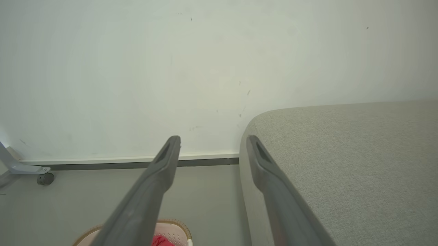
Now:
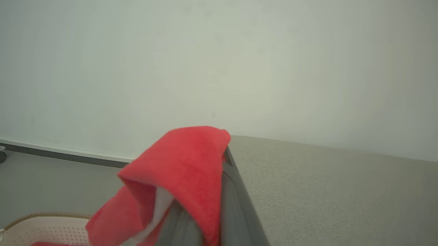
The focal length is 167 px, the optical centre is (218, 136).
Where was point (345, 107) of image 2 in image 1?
[391, 49]
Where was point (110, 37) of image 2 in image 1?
[118, 34]
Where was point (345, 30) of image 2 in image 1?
out of view
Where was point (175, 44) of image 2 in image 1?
[187, 23]
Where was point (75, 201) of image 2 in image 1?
hidden
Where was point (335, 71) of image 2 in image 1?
[374, 9]
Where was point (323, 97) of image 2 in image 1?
[364, 43]
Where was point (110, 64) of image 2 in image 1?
[124, 63]
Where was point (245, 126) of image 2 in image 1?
[279, 97]
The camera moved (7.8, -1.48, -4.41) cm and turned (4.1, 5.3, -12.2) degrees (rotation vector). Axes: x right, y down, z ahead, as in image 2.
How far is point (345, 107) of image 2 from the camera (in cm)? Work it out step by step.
Match in image 1: (391, 49)
Lens distortion: too large to triangulate
Depth ≈ 62.0 cm
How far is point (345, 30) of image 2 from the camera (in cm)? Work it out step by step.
Match in image 1: out of view, so can't triangulate
Depth ≈ 51.2 cm
